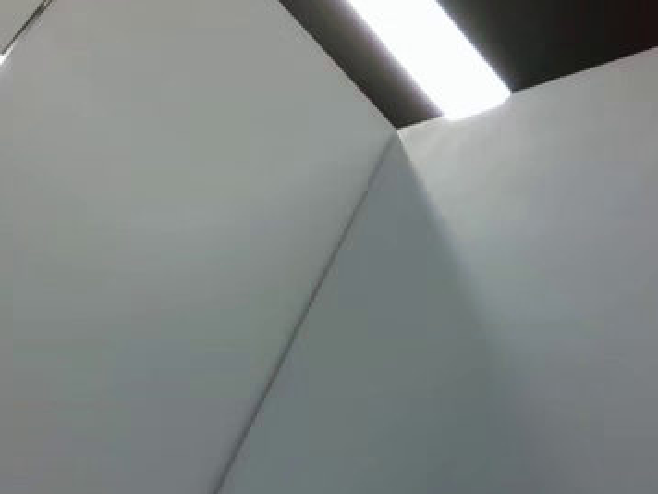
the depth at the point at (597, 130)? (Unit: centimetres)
97.9 cm.
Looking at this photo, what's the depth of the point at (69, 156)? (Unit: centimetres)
95.1 cm.
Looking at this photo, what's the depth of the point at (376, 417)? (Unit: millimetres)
909 mm.
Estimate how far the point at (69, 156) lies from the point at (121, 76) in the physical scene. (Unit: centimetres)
9.9 cm.
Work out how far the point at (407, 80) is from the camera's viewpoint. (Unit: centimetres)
377.6 cm.
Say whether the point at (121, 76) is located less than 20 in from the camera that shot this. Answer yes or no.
No.
